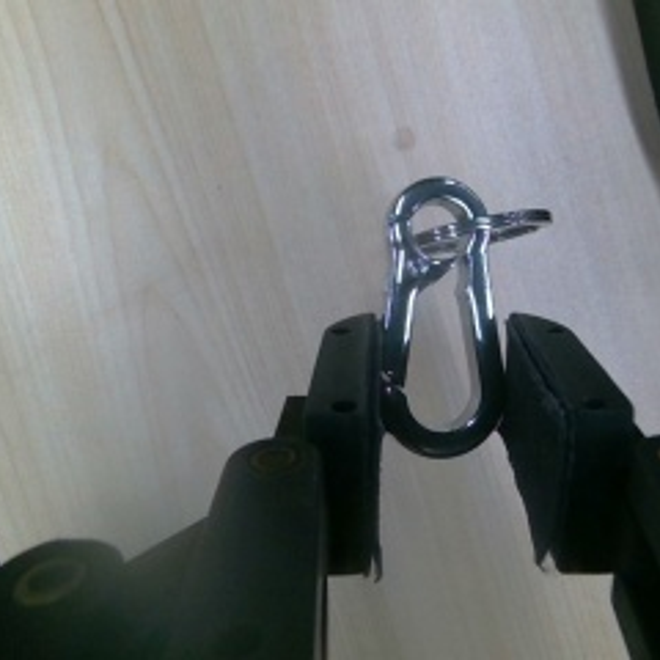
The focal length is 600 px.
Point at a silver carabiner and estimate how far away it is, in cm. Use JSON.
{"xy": [422, 268], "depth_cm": 10.2}
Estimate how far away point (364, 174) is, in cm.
16.1
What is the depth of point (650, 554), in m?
0.068
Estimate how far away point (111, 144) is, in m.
0.164
